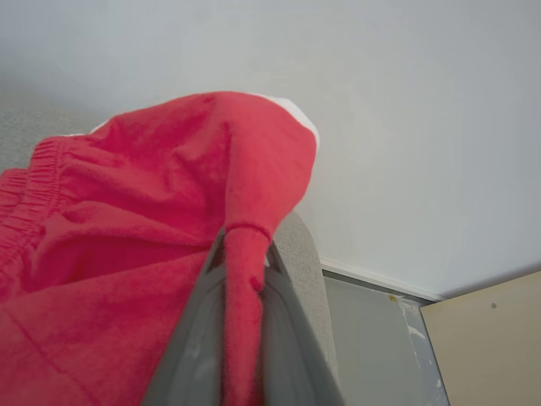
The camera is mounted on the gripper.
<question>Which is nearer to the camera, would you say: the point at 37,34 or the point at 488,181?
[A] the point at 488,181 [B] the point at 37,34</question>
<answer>[B]</answer>
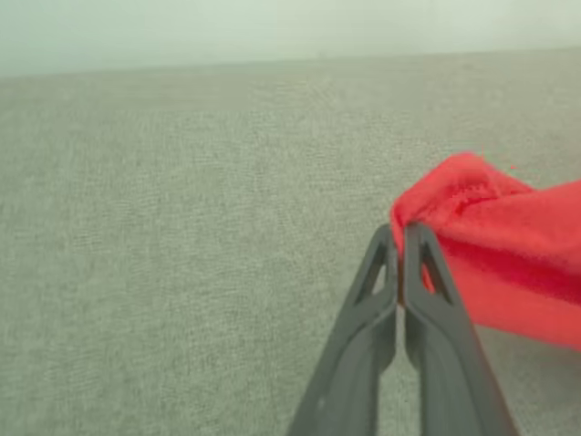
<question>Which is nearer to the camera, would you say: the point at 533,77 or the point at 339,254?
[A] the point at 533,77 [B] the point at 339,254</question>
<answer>[B]</answer>
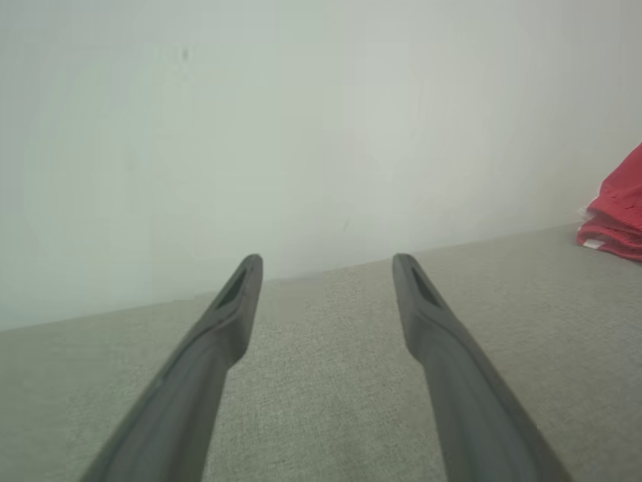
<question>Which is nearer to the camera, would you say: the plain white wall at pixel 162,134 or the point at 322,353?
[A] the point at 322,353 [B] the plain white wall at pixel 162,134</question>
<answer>[A]</answer>
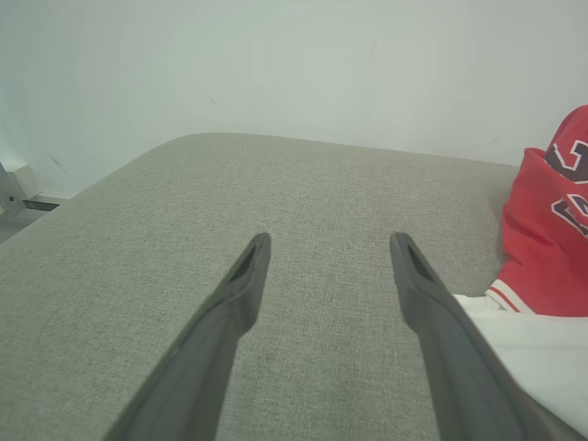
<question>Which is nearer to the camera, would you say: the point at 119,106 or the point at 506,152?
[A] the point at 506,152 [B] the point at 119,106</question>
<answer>[A]</answer>
